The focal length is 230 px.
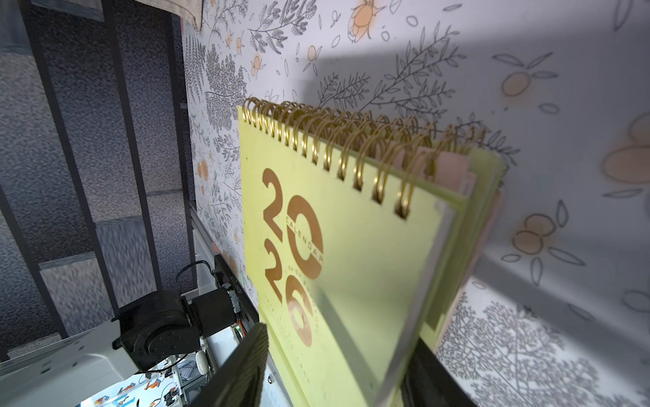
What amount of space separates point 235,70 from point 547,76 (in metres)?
0.283

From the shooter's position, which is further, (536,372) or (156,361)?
(156,361)

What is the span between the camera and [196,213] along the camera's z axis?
0.552 metres

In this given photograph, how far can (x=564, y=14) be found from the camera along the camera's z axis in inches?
3.01

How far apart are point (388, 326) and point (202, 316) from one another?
370 mm

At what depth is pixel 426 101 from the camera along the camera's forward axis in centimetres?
11.4

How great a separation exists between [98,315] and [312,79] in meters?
0.748

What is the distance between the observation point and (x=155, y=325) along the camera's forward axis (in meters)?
0.294

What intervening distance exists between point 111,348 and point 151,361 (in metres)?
0.048

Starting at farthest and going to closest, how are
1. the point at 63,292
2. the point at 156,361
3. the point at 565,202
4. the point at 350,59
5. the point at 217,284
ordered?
the point at 63,292, the point at 217,284, the point at 156,361, the point at 350,59, the point at 565,202

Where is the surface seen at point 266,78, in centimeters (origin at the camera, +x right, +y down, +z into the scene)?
(-5.9, -11.4, 22.0)

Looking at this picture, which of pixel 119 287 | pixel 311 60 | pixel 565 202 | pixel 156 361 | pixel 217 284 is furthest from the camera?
pixel 119 287

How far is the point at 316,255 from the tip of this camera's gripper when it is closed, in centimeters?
3.1

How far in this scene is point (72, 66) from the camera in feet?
1.239

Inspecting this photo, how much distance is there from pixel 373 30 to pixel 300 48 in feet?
0.229

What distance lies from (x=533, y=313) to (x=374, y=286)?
0.254 feet

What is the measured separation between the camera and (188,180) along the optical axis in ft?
1.842

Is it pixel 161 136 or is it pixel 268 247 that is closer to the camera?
pixel 268 247

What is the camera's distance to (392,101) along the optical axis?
128 mm

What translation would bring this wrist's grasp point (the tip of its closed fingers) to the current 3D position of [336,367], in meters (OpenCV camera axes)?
(0.003, 0.014, 0.002)

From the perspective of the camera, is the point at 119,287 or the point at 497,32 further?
the point at 119,287

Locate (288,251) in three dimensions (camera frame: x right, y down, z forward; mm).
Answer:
(-21, 23, 123)

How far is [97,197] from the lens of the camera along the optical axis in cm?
46.3

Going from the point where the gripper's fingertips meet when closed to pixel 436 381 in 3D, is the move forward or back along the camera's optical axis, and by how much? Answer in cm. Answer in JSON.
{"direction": "back", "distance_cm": 3.2}

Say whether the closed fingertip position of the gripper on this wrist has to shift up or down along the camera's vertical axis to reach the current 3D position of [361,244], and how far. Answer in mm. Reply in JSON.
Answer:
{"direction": "up", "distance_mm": 38}

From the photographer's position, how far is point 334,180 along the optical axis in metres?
0.083

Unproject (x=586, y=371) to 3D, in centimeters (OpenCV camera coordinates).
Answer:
(9.9, 5.9, 8.6)
